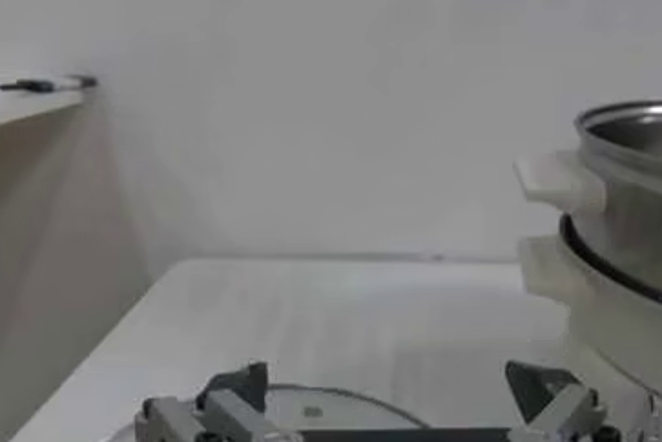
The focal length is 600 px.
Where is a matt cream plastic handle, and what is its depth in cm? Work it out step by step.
Location: (560, 183)
Endpoints: (520, 181), (602, 181)
Size in the image = 602 - 520 = 82 px
Actual size: about 4.6 cm
Depth = focal length * actual size / size in the image = 600 * 4.6 / 82 = 33.7 cm
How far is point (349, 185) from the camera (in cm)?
71.4
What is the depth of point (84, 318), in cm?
80.8
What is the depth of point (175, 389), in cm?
49.2
